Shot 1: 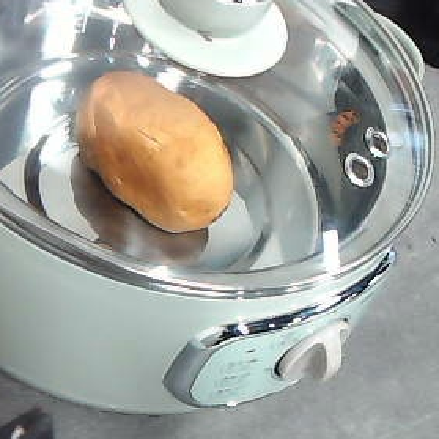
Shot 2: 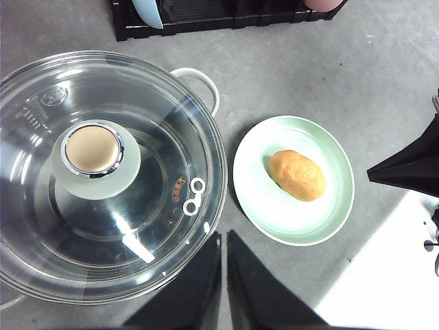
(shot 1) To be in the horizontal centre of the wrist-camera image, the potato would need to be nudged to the right.
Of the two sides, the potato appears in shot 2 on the right.
